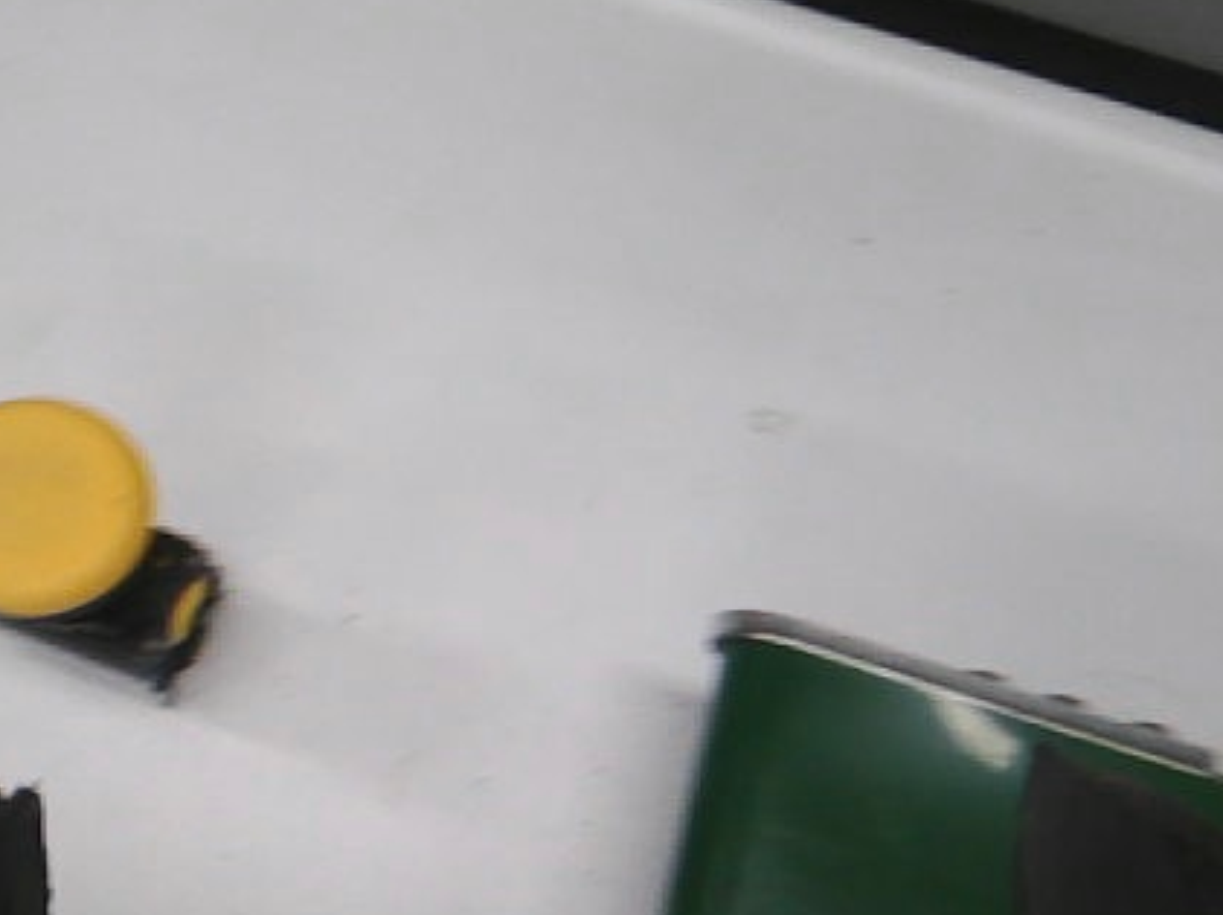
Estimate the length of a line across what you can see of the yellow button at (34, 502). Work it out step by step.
Actual span ≈ 3.7 cm
Edge pixels: (34, 399), (34, 614)
Span in the image = 614 − 399 = 215 px
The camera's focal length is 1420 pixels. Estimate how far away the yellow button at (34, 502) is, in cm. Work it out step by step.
Depth = focal length × actual span ÷ span in the image = 1420 × 3.7 ÷ 215 = 24.4 cm
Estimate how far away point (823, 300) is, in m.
0.338
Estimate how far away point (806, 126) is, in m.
0.355
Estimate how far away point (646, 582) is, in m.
0.311
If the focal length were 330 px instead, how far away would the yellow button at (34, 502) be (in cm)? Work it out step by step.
Depth = focal length × actual span ÷ span in the image = 330 × 3.7 ÷ 215 = 5.7 cm
